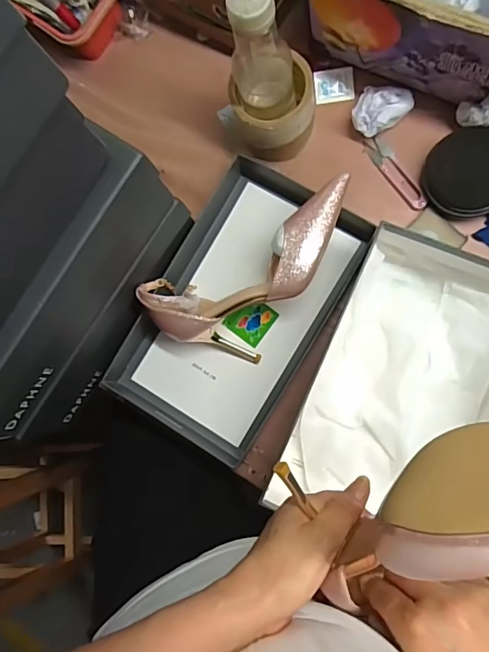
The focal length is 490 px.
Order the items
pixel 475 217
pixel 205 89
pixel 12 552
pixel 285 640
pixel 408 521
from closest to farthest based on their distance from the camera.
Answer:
1. pixel 408 521
2. pixel 285 640
3. pixel 475 217
4. pixel 205 89
5. pixel 12 552

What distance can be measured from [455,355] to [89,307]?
0.375m

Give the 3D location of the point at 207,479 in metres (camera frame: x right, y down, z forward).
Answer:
(-0.068, 0.285, 0.898)

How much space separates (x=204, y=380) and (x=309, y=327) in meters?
0.136

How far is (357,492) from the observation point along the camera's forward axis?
1.107ft

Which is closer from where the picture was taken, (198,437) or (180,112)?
(198,437)

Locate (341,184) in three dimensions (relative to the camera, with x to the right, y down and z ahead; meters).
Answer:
(0.099, -0.143, 0.503)

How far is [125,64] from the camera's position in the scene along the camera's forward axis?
0.647 meters

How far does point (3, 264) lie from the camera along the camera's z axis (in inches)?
15.29

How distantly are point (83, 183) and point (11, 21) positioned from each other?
0.150m

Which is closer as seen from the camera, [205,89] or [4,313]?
[4,313]

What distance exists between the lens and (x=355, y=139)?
0.575 meters

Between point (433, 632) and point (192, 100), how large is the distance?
604 millimetres

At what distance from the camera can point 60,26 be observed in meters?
0.637

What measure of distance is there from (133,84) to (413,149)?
0.357 metres

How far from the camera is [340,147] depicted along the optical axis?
0.579 meters

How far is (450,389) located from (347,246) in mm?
194

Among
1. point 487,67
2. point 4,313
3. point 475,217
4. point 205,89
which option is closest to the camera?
point 4,313

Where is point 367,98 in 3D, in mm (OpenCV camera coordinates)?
(139, -254, 558)

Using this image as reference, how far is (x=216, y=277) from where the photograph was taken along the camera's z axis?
1.942 ft

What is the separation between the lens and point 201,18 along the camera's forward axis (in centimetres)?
60.5

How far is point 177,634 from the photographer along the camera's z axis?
0.281 m

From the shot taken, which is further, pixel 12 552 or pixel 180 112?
pixel 12 552
